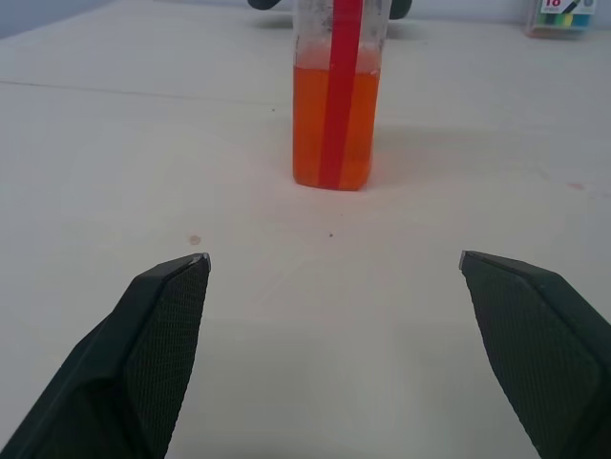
Prompt: Relative to the camera, is pixel (324, 388) farther off than pixel (72, 353)? Format: JSON
Response: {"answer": true}

Prompt: Relative to the camera, is pixel (534, 48) farther off than pixel (307, 391)? Format: JSON
Response: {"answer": true}

Prompt: Relative to the camera, is pixel (398, 401) farther off than pixel (139, 281)? Format: JSON
Response: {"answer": true}

Prompt: Please tell me the depth of pixel (576, 15) as seen from the camera. Answer in cm. Round it. Format: JSON
Response: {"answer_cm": 48}

